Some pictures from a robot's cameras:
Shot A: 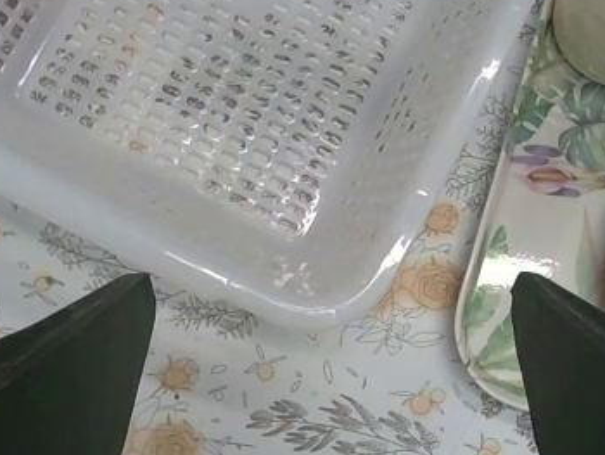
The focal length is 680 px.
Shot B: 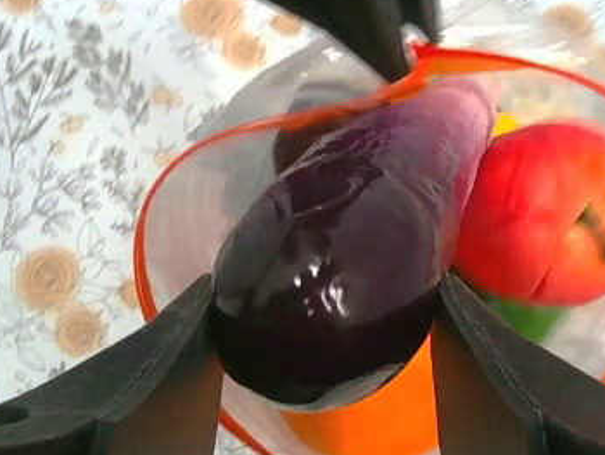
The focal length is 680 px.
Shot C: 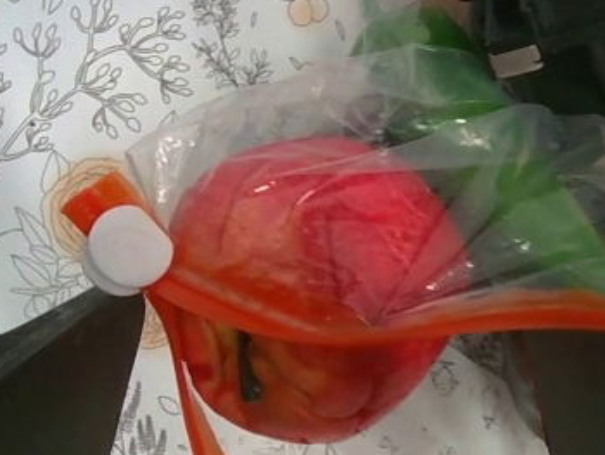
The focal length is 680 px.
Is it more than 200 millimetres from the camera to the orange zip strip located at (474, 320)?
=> Nope.
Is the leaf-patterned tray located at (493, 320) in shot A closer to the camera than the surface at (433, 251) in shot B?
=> Nope.
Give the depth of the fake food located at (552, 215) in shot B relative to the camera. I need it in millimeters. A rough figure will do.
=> 210 millimetres.
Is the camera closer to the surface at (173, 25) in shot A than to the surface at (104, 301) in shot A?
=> Nope.
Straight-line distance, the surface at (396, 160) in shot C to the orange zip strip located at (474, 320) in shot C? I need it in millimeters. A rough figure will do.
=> 43 millimetres.
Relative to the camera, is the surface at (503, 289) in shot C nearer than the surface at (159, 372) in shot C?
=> Yep.
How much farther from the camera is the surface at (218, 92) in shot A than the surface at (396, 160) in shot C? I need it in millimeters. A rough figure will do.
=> 240 millimetres.
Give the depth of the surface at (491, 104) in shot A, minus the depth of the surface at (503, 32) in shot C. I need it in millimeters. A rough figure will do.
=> 276 millimetres.
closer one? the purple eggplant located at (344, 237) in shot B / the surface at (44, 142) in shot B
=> The purple eggplant located at (344, 237) in shot B.
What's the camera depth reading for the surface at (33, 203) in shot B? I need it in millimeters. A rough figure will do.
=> 442 millimetres.
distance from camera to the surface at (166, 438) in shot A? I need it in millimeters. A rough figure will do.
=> 375 millimetres.
